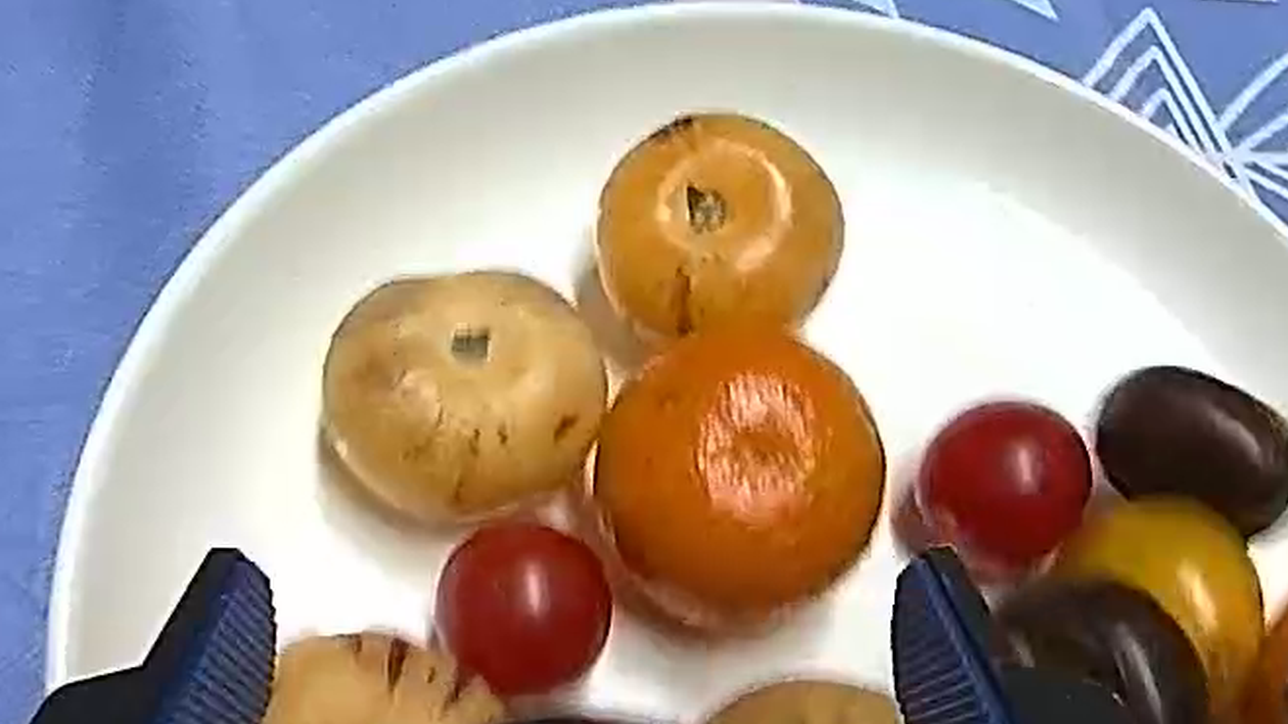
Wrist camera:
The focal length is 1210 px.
> Which of the orange fruit at 738,462 or the small red tomato at 521,603 leaves more empty space between itself and the bottom of the image?
the orange fruit
> Hooking the dark brown fruit at 1185,435 and towing it rightward across the picture would take it which way, away from the centre or toward the centre?
away from the centre
> If you scanned the image starting at its left edge, which would you reach last, the small red tomato at 521,603 or the orange fruit at 738,462?
the orange fruit
> Pushing it toward the image centre, which direction does the dark brown fruit at 1185,435 go: left or right?
left
> The arm sets a ruler down so it separates the small red tomato at 521,603 from the orange fruit at 738,462. Which side of the ruler is the small red tomato at 521,603 on in the image, right or left?
left
